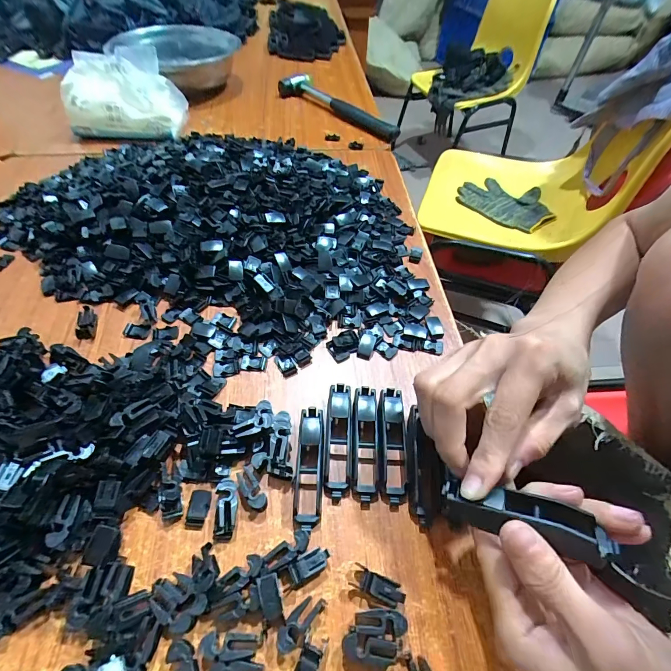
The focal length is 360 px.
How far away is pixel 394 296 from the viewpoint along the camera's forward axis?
327mm

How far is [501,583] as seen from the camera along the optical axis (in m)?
0.172

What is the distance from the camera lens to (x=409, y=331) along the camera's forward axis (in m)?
0.310

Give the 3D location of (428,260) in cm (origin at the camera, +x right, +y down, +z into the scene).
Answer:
(9.4, -7.6, 36.4)

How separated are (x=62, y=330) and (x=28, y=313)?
3.9 centimetres

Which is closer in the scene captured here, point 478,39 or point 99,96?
point 99,96

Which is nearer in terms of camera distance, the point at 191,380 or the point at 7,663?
the point at 7,663

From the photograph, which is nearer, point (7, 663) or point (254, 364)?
point (7, 663)

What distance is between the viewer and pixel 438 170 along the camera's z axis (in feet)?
2.803

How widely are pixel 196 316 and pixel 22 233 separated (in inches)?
8.50

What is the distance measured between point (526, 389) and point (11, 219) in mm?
488

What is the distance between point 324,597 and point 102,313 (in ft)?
0.919

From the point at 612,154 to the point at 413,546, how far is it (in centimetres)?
89.1

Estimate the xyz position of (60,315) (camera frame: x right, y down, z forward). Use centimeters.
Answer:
(-23.9, -1.7, 31.3)

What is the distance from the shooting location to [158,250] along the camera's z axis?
33.1 cm

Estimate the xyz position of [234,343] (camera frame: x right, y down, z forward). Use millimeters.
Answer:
(-82, 7, 292)

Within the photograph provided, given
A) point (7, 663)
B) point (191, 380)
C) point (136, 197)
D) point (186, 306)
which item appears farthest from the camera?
point (136, 197)

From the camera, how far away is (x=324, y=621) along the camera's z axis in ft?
0.635

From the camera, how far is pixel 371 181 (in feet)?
1.419

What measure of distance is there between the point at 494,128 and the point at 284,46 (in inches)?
51.32

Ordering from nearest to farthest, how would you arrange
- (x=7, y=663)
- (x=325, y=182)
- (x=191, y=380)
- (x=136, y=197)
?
1. (x=7, y=663)
2. (x=191, y=380)
3. (x=136, y=197)
4. (x=325, y=182)

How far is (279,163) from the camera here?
1.314 feet

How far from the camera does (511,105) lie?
1626 millimetres
